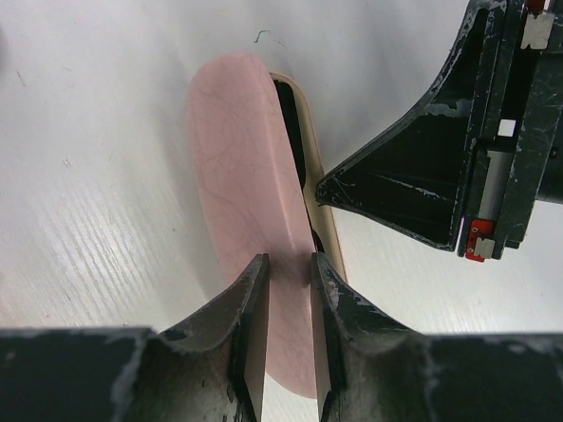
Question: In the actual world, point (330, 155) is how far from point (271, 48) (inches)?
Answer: 2.8 inches

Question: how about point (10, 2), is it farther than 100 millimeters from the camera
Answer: yes

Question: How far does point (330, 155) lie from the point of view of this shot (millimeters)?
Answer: 228 millimeters

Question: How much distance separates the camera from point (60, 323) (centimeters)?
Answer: 19.4 centimeters

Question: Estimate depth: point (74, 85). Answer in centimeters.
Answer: 18.7 centimeters

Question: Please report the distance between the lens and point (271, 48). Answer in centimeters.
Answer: 21.2 centimeters

